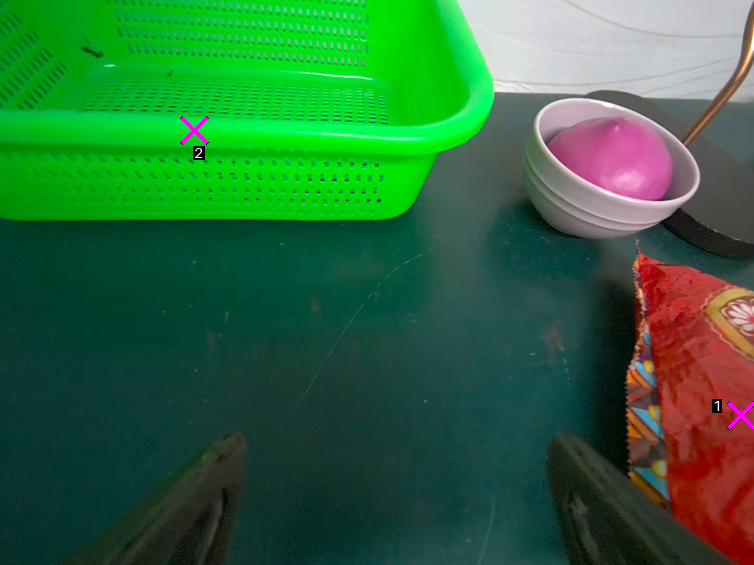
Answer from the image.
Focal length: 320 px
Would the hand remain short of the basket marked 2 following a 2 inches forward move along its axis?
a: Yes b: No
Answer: a
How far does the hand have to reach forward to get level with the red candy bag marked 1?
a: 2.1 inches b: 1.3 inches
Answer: b
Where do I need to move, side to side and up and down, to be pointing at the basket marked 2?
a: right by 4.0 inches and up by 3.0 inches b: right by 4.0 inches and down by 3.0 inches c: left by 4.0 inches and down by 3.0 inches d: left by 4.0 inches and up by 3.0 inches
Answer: d
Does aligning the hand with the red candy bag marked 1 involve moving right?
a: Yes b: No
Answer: a
